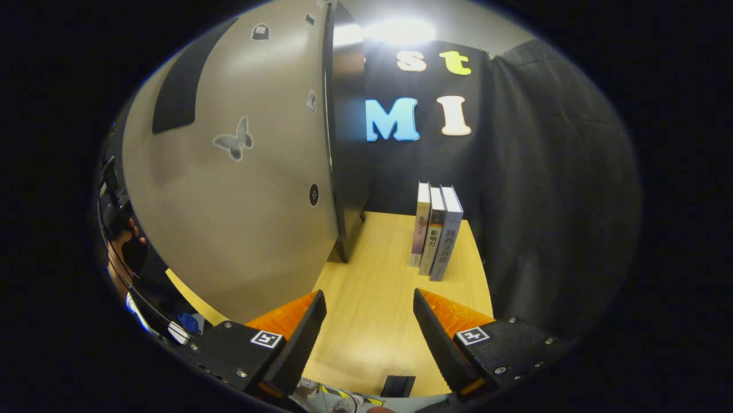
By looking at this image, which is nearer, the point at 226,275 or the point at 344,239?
the point at 226,275

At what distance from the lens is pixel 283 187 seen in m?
0.211

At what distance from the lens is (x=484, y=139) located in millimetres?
743

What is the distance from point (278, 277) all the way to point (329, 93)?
355mm

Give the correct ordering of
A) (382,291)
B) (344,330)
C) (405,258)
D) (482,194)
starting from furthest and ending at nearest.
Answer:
(482,194), (405,258), (382,291), (344,330)

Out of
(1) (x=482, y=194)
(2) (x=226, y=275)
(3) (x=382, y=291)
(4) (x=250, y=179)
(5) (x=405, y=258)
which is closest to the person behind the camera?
(2) (x=226, y=275)

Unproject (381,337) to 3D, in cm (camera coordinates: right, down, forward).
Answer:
(2.8, 29.0, 28.4)

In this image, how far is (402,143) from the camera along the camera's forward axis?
2.843 feet

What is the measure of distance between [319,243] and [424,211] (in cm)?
22.8

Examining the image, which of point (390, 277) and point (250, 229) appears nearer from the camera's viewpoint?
point (250, 229)

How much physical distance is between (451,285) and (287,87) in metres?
0.556

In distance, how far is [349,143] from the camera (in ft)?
1.322

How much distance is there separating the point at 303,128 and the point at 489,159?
876 millimetres

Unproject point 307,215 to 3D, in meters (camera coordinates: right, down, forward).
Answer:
(-0.096, 0.008, 0.281)

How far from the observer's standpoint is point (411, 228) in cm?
63.0

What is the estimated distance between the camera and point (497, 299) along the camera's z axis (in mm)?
593

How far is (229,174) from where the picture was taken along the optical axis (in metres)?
0.123

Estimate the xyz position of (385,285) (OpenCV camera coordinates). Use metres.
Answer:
(0.044, 0.209, 0.417)

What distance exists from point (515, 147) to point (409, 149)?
0.541 m

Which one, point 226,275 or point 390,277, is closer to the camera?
point 226,275

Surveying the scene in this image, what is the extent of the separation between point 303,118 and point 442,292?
0.496 meters

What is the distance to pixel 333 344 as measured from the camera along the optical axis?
0.268 metres

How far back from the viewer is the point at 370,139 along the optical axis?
0.903 meters
